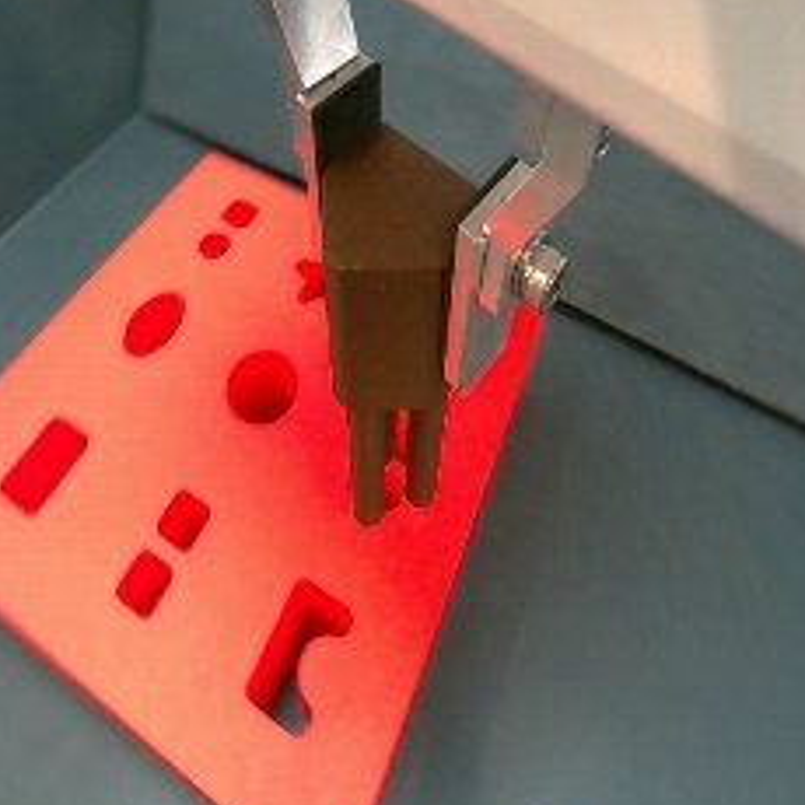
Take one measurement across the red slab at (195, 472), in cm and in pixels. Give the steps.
Physical size ≈ 22.9 cm
Endpoints: (8, 369), (444, 608)
Size in pixels = √((444 − 8)² + (608 − 369)²) = 497 px
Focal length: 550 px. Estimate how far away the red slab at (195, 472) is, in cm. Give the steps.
Depth = focal length × physical size / size in pixels = 550 × 22.9 / 497 = 25.3 cm
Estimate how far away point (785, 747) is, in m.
0.248
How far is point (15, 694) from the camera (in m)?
0.248
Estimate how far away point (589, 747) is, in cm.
24.5
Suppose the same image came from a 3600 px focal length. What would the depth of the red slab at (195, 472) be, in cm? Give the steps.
Depth = focal length × physical size / size in pixels = 3600 × 22.9 / 497 = 165.9 cm
